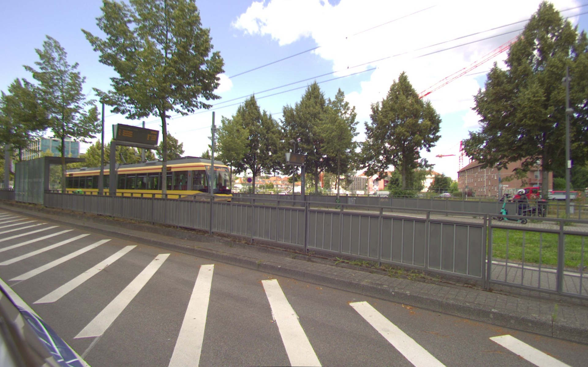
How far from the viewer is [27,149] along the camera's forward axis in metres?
22.3

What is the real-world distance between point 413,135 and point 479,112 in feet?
17.3

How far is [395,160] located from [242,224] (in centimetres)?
2586

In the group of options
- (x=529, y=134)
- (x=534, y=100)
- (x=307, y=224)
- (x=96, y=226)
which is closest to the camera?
(x=307, y=224)

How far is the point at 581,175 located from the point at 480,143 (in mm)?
71131

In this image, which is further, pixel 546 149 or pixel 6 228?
pixel 546 149

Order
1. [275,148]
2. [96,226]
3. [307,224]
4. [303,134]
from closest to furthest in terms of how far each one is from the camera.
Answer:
1. [307,224]
2. [96,226]
3. [303,134]
4. [275,148]

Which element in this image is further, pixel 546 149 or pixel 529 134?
pixel 529 134

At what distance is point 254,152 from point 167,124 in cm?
2839

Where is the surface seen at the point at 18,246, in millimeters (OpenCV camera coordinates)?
(-7049, 1614, 7947)

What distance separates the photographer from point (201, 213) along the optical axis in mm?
7651

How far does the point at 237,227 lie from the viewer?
269 inches

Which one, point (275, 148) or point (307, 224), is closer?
point (307, 224)

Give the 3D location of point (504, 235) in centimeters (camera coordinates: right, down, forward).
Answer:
(703, 168, 1000)

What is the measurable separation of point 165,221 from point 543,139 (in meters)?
25.8

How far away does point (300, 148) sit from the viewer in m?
32.0

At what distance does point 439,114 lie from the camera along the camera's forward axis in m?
27.2

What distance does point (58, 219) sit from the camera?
1308 cm

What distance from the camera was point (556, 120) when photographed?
67.9 feet

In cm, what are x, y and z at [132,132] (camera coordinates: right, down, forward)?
(-615, -188, 1193)

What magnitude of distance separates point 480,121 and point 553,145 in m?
5.06

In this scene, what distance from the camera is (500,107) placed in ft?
72.0

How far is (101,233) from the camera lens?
9.68 metres
